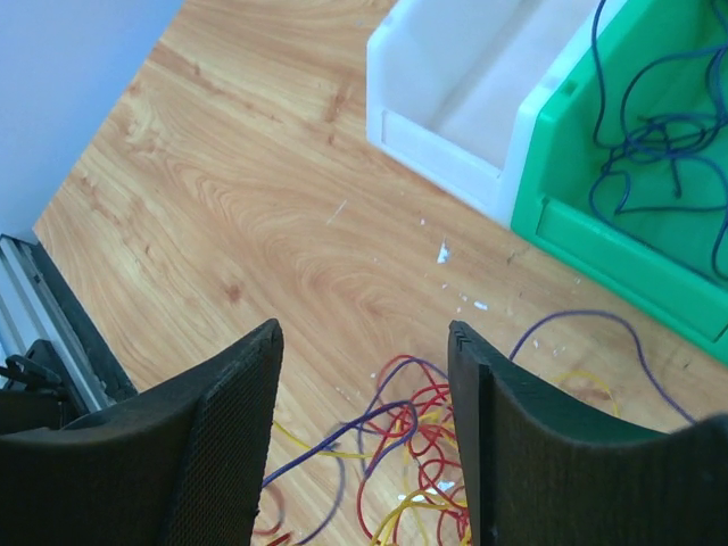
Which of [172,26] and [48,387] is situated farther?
[172,26]

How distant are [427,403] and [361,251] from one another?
112 mm

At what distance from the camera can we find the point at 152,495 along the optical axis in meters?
0.067

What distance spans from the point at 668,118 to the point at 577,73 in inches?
3.23

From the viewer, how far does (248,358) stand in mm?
112

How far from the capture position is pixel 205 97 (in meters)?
0.495

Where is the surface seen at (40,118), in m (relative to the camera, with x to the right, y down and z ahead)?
(-0.378, -0.180, 0.583)

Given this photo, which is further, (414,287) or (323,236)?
(323,236)

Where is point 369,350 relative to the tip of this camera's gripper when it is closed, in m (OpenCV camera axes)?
(0.003, 0.031, 0.160)

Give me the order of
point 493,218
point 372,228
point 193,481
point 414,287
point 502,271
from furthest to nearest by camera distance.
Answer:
point 372,228
point 414,287
point 502,271
point 493,218
point 193,481

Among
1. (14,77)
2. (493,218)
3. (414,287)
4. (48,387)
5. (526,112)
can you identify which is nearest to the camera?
(526,112)

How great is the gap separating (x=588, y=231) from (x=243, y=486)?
181 millimetres

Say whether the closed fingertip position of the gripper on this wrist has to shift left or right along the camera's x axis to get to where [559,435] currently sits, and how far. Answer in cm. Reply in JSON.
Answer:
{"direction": "right", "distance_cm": 2.5}

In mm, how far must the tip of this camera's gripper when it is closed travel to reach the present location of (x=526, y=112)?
133

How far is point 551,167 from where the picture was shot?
22.2 cm

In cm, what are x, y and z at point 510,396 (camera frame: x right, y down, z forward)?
(2.6, 2.2, 8.5)

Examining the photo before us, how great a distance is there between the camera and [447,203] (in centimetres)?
31.4

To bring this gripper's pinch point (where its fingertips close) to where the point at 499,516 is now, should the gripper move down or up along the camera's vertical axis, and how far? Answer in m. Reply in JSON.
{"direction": "down", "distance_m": 0.024}

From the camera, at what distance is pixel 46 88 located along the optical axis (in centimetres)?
57.3

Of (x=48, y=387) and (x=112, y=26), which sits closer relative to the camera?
(x=48, y=387)

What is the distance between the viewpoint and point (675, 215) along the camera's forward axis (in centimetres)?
23.8

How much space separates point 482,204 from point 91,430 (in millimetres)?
226

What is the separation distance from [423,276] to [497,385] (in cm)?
21.6

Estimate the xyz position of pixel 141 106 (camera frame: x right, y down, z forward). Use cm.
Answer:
(-24.8, -18.6, 55.4)

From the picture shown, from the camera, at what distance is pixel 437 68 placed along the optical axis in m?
0.312

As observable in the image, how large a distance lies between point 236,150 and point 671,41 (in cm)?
34.0

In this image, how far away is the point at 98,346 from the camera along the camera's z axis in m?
0.465
